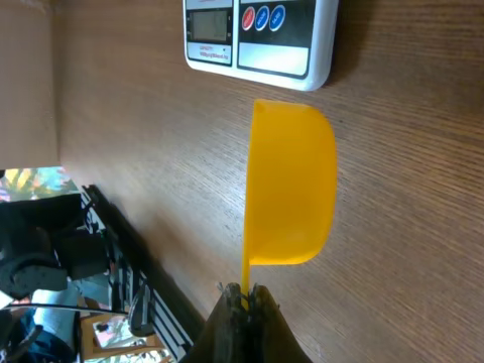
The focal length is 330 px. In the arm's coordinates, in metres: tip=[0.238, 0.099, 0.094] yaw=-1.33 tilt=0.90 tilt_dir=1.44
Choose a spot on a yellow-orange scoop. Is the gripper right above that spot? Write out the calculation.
Yellow-orange scoop: at (290, 197)
Where the gripper would land: (413, 232)
Offset right in the picture ≈ 0.000 m
Offset up in the picture ≈ 0.029 m
Picture right, in the arm's axes = (cos(yaw), sin(yaw)) = (cos(-1.33), sin(-1.33)) = (0.238, -0.971)
Picture up, in the arm's axes = (-sin(yaw), cos(yaw)) = (0.971, 0.238)
Move = offset right · picture right + offset up · picture up = 0.000 · (0.238, -0.971) + 0.029 · (0.971, 0.238) = (0.028, 0.007) m
Target = tip + move = (0.238, 0.099) + (0.028, 0.007) = (0.266, 0.106) m
Length of the move = √(0.028² + 0.007²) = 0.029 m
Lined up (within 0.02 m)? 0.029 ≥ 0.02, so no
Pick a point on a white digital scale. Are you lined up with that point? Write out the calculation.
White digital scale: at (259, 40)
Where the gripper would land: (413, 232)
Offset right in the picture ≈ -0.096 m
Offset up in the picture ≈ 0.107 m
Picture right, in the arm's axes = (cos(yaw), sin(yaw)) = (cos(-1.33), sin(-1.33)) = (0.238, -0.971)
Picture up, in the arm's axes = (-sin(yaw), cos(yaw)) = (0.971, 0.238)
Move = offset right · picture right + offset up · picture up = -0.096 · (0.238, -0.971) + 0.107 · (0.971, 0.238) = (0.081, 0.119) m
Target = tip + move = (0.238, 0.099) + (0.081, 0.119) = (0.319, 0.218) m
Length of the move = √(0.081² + 0.119²) = 0.144 m
Lined up (within 0.02 m)? 0.144 ≥ 0.02, so no
